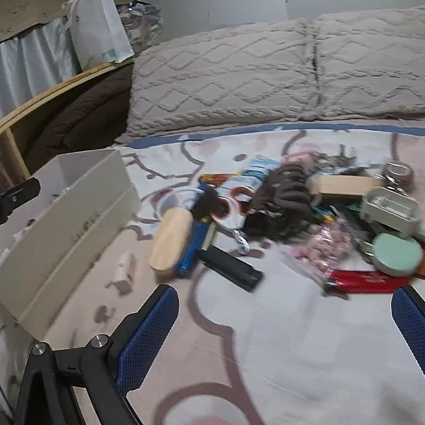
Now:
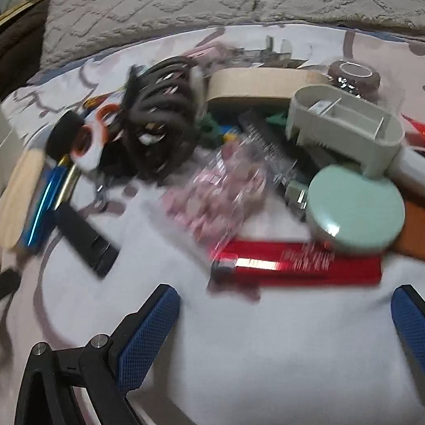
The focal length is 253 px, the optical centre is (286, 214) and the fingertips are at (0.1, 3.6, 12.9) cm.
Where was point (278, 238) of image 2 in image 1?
[357, 269]
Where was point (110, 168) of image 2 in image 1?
[249, 230]
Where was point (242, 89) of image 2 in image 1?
[333, 188]
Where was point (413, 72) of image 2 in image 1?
out of view
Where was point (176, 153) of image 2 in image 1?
[297, 225]
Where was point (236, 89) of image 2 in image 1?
[330, 188]
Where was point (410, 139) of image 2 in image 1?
out of view
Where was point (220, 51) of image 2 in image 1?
[311, 157]
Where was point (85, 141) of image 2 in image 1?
[225, 210]
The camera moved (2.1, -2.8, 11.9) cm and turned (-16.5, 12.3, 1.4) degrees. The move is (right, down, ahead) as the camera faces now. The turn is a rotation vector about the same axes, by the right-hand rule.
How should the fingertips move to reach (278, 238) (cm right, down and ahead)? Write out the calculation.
In image 1: (357, 269)
Lens distortion: too large to triangulate
Estimated depth: about 12.4 cm
Right of the camera = (x - centre x) * depth / focal length = (278 - 286) * 12.4 / 253 = -0.4 cm
Down from the camera = (y - centre y) * depth / focal length = (238 - 214) * 12.4 / 253 = 1.2 cm
Offset = (right, down, depth) - fingertips = (-0.4, 1.2, 12.4) - (0.1, 3.6, 12.9) = (-0.5, -2.4, -0.5) cm
If I closed now, would that point be between the fingertips? no
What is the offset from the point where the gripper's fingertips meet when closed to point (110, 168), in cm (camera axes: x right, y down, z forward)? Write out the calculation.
In image 1: (249, 230)
Lens distortion: too large to triangulate
Estimated depth: about 13.8 cm
Right of the camera: about -11.9 cm
Down from the camera: about -3.1 cm
Offset = (right, down, depth) - fingertips = (-11.9, -3.1, 13.8) - (0.1, 3.6, 12.9) = (-12.0, -6.7, 0.9) cm
If I closed now, would that point be between the fingertips? no
